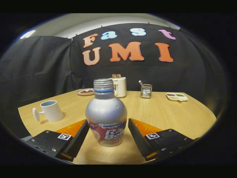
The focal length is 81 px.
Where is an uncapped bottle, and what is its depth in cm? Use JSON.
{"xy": [106, 116], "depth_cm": 10.2}
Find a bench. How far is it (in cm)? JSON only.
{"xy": [168, 116], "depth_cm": 22.5}
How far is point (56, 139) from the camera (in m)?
0.061
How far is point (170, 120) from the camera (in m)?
0.198
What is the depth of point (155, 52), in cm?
59.3
